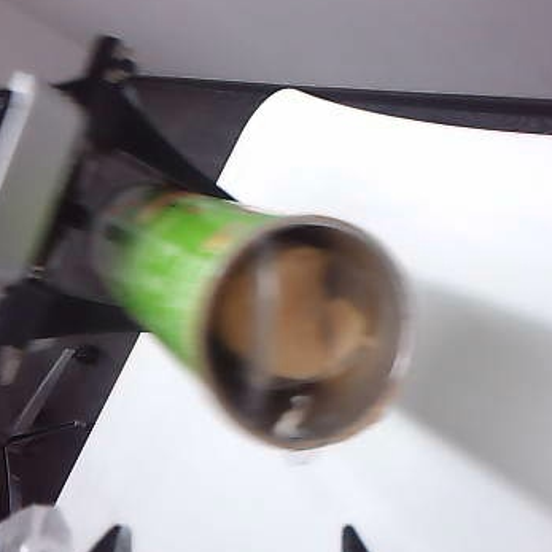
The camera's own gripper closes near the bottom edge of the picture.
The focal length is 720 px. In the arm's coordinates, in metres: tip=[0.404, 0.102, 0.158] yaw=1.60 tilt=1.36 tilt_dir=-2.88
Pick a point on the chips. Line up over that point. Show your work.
Chips: at (287, 314)
Where the gripper would land: right of the image
Gap right in the image ≈ -0.056 m
Gap up in the image ≈ 0.095 m
Image right, in the arm's axes = (cos(yaw), sin(yaw)) = (cos(1.60), sin(1.60)) = (-0.029, 1.000)
Image up, in the arm's axes = (-sin(yaw), cos(yaw)) = (-1.000, -0.029)
Move = gap right · image right + gap up · image up = -0.056 · (-0.029, 1.000) + 0.095 · (-1.000, -0.029) = (-0.093, -0.059) m
New position = tip + move = (0.404, 0.102) + (-0.093, -0.059) = (0.311, 0.043) m
Distance to move = √((-0.093)² + (-0.059)²) = 0.110 m
Lined up to begin with (within 0.02 m)? 0.110 ≥ 0.02, so no
